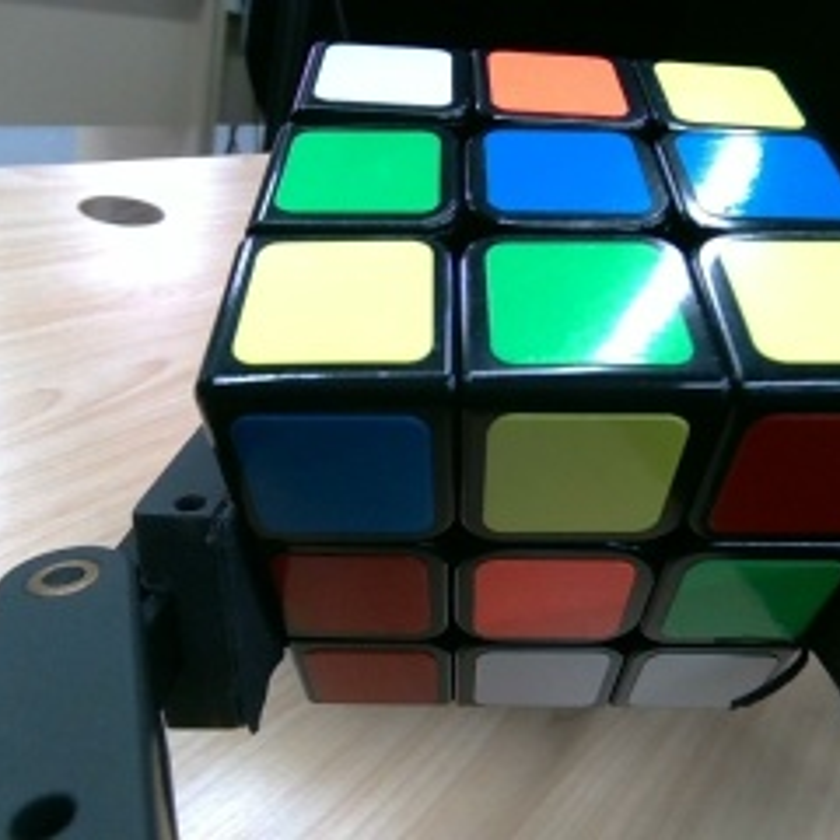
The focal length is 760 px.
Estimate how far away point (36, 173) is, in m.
0.481
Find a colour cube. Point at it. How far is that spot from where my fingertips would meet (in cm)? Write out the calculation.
Where the fingertips would meet: pixel (512, 470), depth ≈ 11.4 cm
Colour cube: pixel (589, 393), depth ≈ 6.5 cm
Forward = object depth − fingertip depth = 6.5 − 11.4 = -4.9 cm
Right of the fingertips ≈ 0.2 cm
Down from the fingertips ≈ -1.0 cm
Distance = √(forward² + right² + down²) = √((-4.9)² + 0.2² + (-1.0)²) = 5.0 cm
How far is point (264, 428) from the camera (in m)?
0.067
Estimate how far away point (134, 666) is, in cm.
6.0
